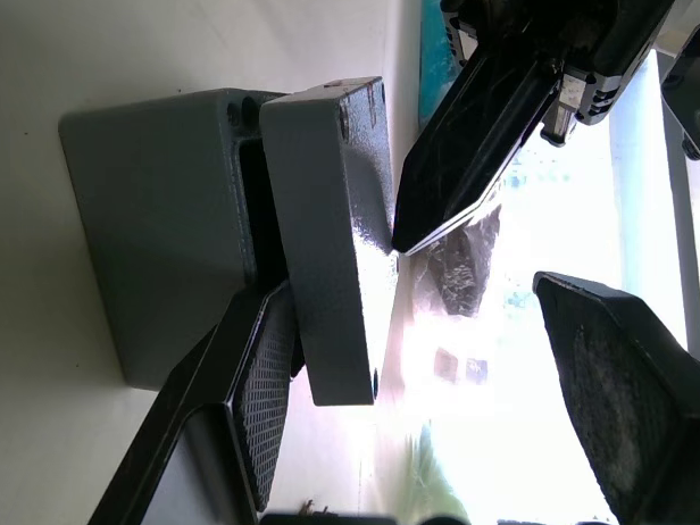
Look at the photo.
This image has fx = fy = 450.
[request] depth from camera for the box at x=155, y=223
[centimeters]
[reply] 9.2
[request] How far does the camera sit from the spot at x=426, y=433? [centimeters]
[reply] 49.1
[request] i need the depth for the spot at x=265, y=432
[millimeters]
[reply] 73
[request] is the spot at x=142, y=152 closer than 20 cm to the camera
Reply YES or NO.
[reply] YES
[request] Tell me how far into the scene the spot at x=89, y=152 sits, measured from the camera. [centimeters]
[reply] 9.1
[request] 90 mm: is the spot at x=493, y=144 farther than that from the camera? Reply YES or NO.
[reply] YES
